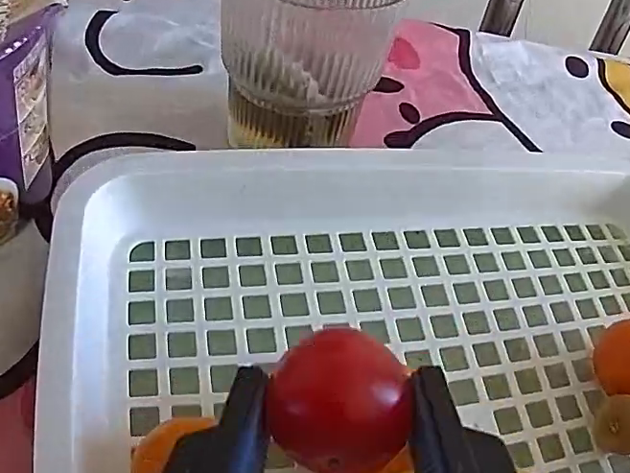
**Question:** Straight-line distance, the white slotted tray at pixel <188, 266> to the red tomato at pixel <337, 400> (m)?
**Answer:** 0.155 metres

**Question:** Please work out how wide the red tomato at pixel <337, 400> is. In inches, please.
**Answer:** 1.1 inches

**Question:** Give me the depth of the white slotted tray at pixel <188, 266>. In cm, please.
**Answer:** 24.6 centimetres

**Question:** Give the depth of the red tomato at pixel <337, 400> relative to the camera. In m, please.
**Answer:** 0.105 metres

